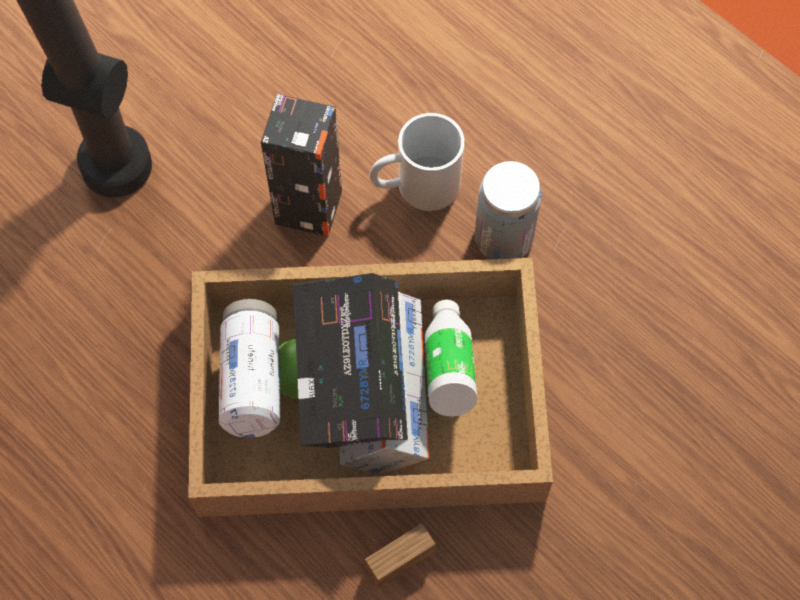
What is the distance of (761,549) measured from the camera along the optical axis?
1.53m

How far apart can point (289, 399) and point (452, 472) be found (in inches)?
7.91

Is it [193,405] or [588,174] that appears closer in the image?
[193,405]

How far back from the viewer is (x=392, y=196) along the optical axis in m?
1.71

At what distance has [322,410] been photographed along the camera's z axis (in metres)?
1.48

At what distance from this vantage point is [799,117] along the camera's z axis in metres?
1.75

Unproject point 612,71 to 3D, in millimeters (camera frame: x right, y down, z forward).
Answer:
(266, -286, 1779)

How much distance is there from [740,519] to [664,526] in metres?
0.08

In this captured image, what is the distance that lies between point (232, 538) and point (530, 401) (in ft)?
1.16

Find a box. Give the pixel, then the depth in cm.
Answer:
[349,361], 147.1 cm

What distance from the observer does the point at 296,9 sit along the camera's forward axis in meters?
1.82

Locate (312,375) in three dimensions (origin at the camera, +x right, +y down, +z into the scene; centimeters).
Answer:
(-9.2, 7.9, 148.7)

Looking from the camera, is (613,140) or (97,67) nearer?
(97,67)

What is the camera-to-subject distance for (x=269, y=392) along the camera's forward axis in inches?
58.54

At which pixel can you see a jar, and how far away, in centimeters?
[507, 211], 155.6 centimeters

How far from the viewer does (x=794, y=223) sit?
169.2 cm

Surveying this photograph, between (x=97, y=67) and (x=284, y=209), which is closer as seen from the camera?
(x=97, y=67)

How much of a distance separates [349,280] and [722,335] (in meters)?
0.45

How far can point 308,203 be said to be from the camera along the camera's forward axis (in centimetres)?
161.8
